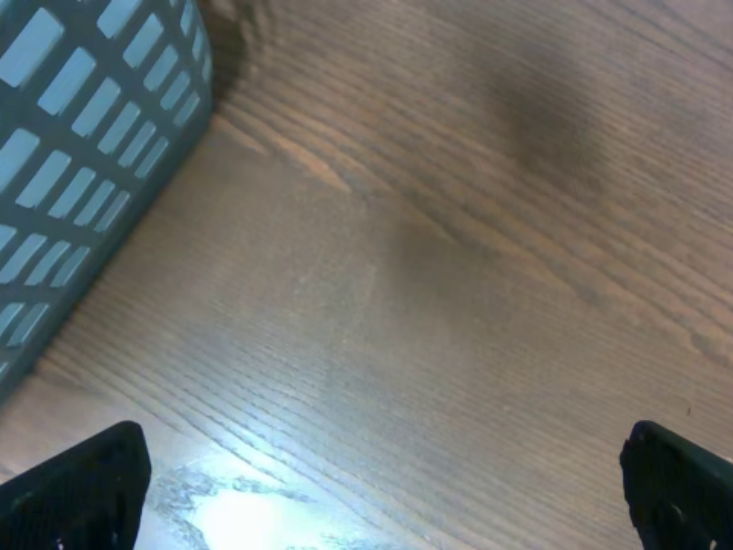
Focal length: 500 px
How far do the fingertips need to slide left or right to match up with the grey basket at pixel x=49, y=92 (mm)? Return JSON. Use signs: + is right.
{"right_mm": -119}
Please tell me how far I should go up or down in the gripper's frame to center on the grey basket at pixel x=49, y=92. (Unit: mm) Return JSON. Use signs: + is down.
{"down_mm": -54}
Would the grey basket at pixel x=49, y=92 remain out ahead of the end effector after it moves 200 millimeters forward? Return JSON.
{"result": false}
